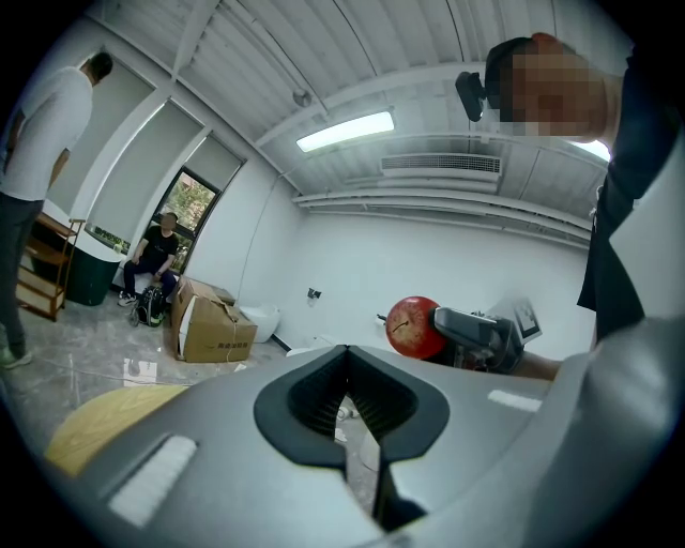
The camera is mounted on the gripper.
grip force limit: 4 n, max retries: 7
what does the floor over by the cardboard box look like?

grey, shiny and mottled

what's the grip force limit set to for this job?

4 n

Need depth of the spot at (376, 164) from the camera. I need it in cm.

190

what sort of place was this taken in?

indoors, a white-walled room

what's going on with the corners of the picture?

they're dark from the fisheye lens

